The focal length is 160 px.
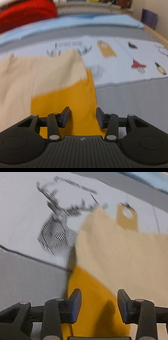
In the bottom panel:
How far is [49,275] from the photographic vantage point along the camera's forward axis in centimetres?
25.4

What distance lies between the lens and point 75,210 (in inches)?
13.92

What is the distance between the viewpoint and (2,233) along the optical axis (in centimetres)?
27.2

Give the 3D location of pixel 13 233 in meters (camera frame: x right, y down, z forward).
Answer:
(-0.132, -0.040, 0.278)

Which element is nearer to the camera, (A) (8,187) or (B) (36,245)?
(B) (36,245)

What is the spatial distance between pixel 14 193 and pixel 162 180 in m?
0.575

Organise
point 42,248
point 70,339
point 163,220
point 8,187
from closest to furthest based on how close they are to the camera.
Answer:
point 70,339
point 42,248
point 8,187
point 163,220

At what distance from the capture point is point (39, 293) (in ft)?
0.765

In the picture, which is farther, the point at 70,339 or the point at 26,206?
the point at 26,206

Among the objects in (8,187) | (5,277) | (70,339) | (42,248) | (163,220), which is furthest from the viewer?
(163,220)

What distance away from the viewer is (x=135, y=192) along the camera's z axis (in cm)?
48.5

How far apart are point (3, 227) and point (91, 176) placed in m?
0.323

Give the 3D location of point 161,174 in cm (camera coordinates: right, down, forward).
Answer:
(32.9, -35.6, 58.1)

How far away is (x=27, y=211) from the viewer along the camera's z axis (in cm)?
31.6

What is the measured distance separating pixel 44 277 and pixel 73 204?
0.634 ft

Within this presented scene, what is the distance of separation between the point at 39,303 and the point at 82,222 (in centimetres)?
19.1

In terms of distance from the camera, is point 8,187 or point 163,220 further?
point 163,220

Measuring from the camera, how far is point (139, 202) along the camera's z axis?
1.497ft

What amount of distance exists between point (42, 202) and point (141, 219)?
0.256 metres

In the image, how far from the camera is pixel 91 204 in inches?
15.10

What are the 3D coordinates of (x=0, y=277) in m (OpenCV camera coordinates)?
(-0.131, 0.034, 0.229)

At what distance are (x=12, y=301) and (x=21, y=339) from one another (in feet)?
0.578

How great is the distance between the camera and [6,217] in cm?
29.5
